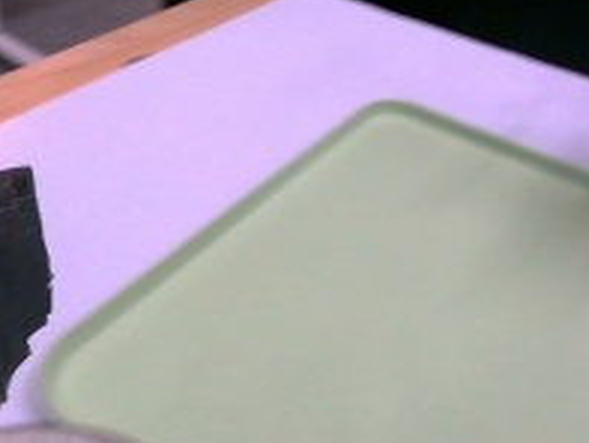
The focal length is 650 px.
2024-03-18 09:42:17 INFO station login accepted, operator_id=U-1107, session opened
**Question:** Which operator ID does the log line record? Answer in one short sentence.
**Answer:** The log line records operator ID U-1107.

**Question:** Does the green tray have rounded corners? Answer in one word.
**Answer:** Yes

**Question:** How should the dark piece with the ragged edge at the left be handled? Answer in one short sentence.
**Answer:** Grip it gently away from its ragged edge so that it doesn't tear or break further.

**Question:** Could you work out the distance between the spot at <192, 408> and the tray located at <411, 261>?
**Answer:** 170 mm

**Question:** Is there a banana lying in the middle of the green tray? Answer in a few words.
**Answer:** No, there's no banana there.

